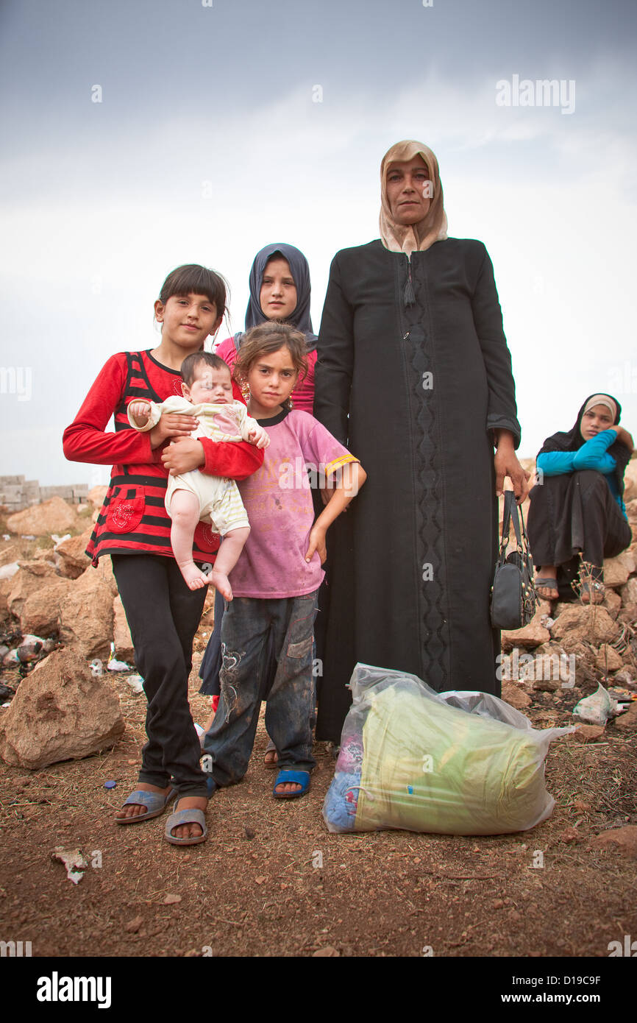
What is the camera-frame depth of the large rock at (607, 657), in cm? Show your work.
Edge pixels: (606, 643), (606, 675)
Real span across the line of sight: about 19.3 cm
Span in pixels = 675 - 643 = 32 px
Focal length: about 670 px
Distance = focal length * real span / span in pixels = 670 * 19.3 / 32 = 404.1 cm
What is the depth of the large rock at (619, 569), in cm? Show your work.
Edge pixels: (620, 553), (620, 586)
Real span across the line of sight: about 27.6 cm
Span in pixels = 586 - 553 = 33 px
Distance = focal length * real span / span in pixels = 670 * 27.6 / 33 = 560.4 cm
